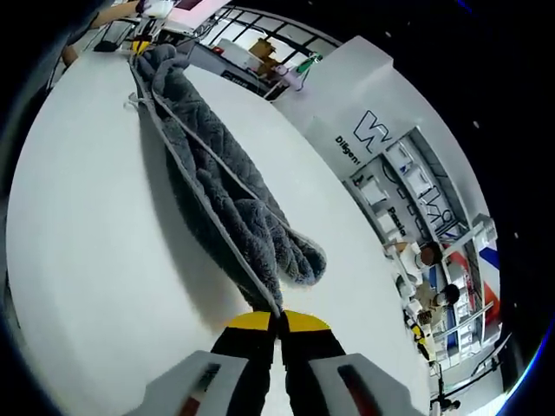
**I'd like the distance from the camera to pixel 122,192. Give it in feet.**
Around 0.4ft.

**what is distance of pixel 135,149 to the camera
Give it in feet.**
Around 0.5ft.

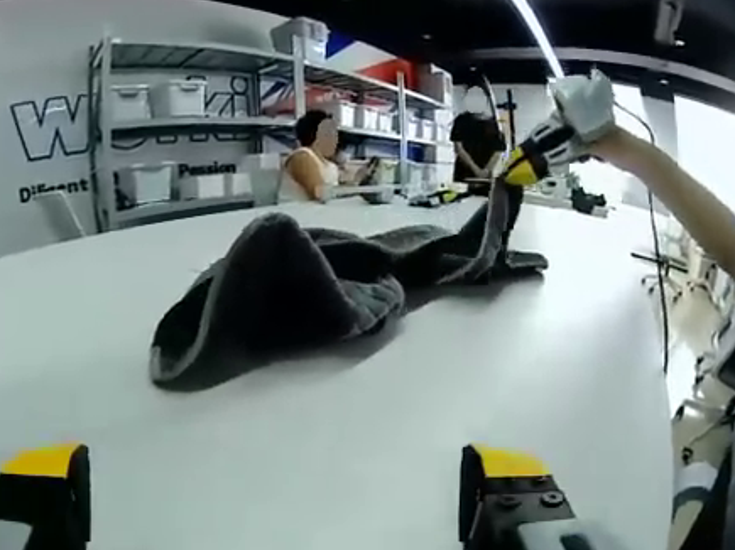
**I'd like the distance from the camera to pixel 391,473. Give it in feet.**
Around 0.5ft.

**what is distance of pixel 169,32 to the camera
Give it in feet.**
Around 6.8ft.

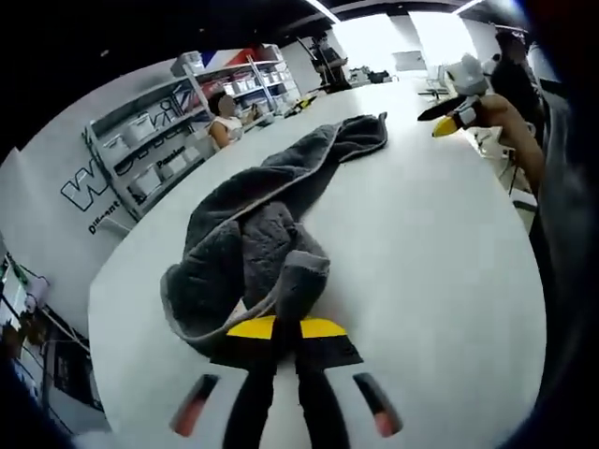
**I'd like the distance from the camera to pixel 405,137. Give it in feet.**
Around 1.1ft.

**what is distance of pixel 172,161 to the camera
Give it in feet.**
Around 6.2ft.

